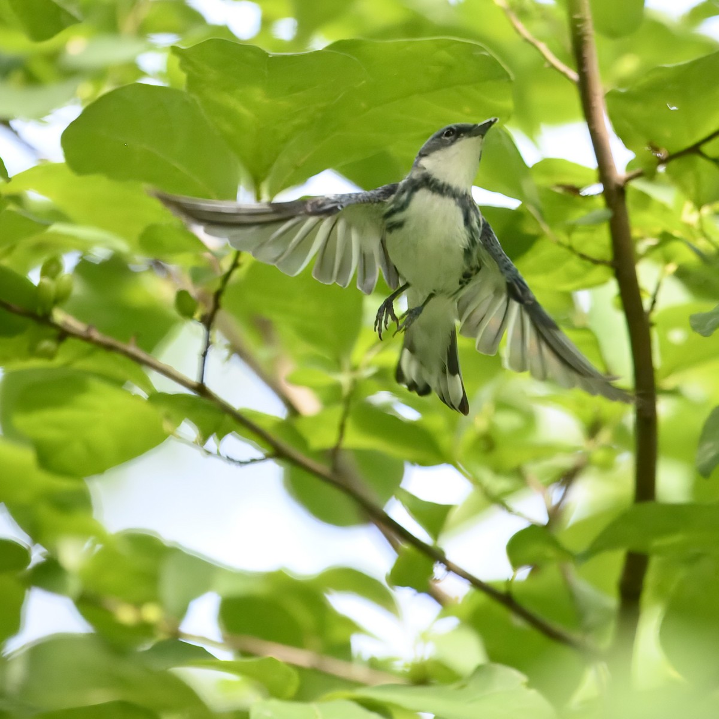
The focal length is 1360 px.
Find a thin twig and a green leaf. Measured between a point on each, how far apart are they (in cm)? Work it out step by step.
Thin twig: at (298, 657), depth ≈ 58.0 cm
Green leaf: at (340, 100), depth ≈ 48.5 cm
Offset across the image ≈ 22.0 cm
Depth offset = 58.0 - 48.5 = 9.5 cm
Total distance = sqrt(offset across the image^2 + depth offset^2) = sqrt(22.0^2 + 9.5^2) = 24.0 cm
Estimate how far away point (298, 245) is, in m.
0.527
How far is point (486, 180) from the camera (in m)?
0.519
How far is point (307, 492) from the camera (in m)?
0.643
